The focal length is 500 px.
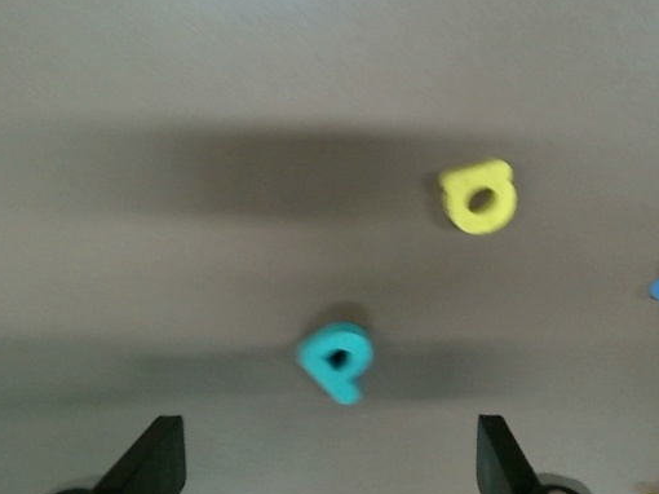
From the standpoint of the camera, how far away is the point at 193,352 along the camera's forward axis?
0.645ft

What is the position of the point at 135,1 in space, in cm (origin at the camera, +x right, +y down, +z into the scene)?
(-5.8, -7.4, 15.3)

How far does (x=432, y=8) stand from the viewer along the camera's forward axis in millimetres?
159

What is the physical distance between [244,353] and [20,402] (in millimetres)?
86

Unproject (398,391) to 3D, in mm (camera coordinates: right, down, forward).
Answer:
(29, 61, 212)

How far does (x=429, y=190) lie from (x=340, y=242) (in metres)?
0.038

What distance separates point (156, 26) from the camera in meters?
0.155

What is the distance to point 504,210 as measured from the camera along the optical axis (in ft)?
0.587

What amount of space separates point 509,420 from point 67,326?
187mm

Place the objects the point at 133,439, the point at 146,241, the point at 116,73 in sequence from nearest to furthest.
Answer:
the point at 116,73 < the point at 146,241 < the point at 133,439

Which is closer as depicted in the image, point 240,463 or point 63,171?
point 63,171

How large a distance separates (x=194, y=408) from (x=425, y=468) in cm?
10.8

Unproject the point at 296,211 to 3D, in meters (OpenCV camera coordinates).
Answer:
(-0.012, -0.013, 0.180)

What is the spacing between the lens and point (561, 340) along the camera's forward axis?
8.29 inches

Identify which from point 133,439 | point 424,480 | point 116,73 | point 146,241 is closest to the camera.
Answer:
point 116,73

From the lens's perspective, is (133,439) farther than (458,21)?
Yes

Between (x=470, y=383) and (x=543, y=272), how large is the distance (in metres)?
0.057

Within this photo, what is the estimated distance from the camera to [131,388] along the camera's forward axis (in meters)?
0.200

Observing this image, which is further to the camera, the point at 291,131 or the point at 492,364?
the point at 492,364

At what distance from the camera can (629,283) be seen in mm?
203

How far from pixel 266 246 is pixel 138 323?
0.184ft

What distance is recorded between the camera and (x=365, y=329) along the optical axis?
0.200m

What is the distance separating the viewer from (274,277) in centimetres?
18.8
